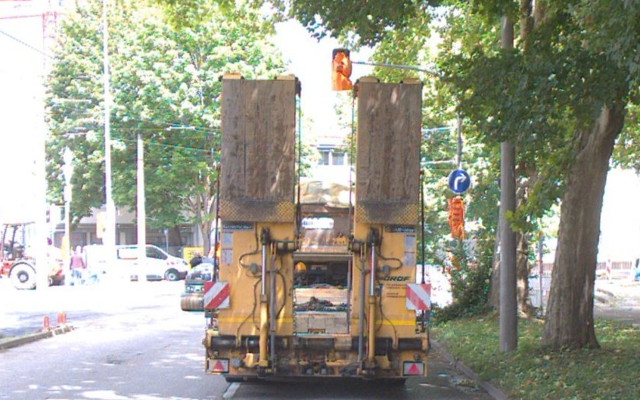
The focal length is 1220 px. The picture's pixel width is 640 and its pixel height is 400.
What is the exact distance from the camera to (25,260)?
1915 inches

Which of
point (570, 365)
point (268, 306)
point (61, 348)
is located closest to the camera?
point (268, 306)

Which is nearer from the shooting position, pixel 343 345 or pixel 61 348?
pixel 343 345

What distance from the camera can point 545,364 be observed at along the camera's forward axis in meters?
15.1

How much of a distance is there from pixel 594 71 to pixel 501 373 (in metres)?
4.43

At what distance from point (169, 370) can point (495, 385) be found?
5106 mm

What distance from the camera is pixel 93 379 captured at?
15.6m

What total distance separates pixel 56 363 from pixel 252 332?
5.54 meters

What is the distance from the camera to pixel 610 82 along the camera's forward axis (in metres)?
11.8

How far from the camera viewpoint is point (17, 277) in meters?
48.6

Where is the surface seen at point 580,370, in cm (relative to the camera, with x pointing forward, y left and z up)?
(1413, -304, -189)

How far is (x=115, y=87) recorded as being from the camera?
60.7m

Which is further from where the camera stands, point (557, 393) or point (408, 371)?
point (408, 371)

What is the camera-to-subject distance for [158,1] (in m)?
27.1

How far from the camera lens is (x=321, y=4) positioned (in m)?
12.7

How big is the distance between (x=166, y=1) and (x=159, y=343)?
806cm

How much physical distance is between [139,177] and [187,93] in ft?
16.2

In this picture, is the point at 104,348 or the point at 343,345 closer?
the point at 343,345

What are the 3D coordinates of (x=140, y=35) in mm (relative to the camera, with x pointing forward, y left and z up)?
(59856, 8688, 7577)

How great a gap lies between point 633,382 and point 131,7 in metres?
58.1

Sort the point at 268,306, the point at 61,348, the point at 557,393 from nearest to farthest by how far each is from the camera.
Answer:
the point at 557,393, the point at 268,306, the point at 61,348

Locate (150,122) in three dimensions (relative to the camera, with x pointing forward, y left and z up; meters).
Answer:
(59.65, 8.22, 3.58)

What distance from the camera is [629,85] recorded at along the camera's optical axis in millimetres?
11435
